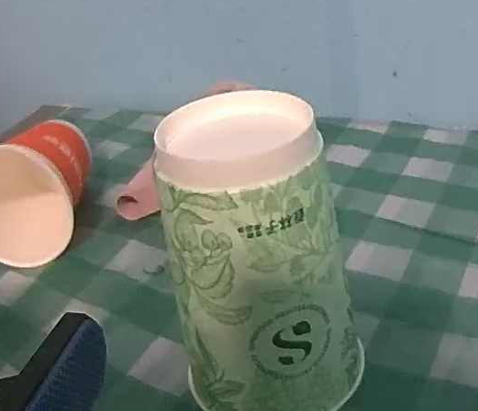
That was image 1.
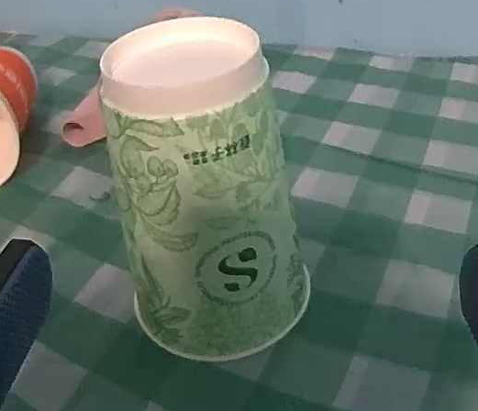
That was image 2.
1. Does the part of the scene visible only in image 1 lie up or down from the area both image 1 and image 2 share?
up
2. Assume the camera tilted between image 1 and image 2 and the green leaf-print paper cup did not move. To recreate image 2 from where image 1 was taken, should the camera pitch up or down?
down
